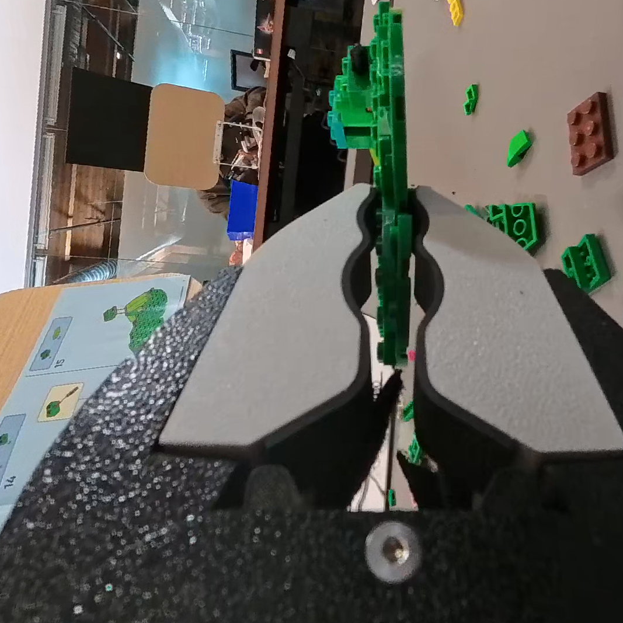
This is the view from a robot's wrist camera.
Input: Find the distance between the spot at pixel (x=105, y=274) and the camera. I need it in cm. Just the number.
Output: 428.3
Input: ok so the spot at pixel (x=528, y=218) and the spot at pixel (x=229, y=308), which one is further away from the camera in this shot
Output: spot at pixel (x=528, y=218)
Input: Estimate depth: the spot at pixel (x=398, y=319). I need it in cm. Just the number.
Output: 11.4
